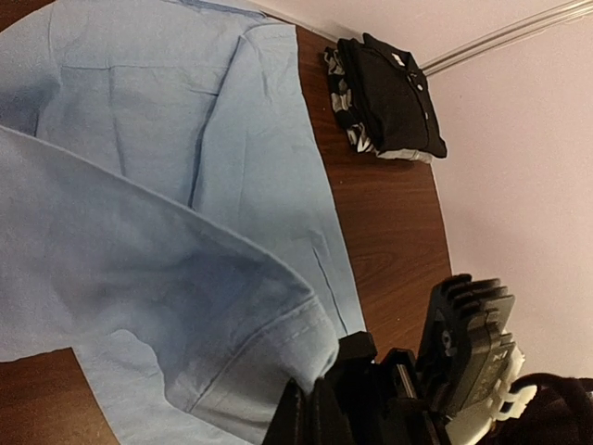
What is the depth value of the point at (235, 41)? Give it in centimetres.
About 34.7 centimetres
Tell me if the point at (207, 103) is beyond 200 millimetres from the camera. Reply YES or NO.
YES
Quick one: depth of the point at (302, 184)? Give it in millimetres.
About 393 millimetres
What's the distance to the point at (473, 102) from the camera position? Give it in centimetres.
About 64.5 centimetres
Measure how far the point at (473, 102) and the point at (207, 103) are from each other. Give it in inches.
About 25.3 inches
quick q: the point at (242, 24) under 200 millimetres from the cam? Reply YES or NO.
NO
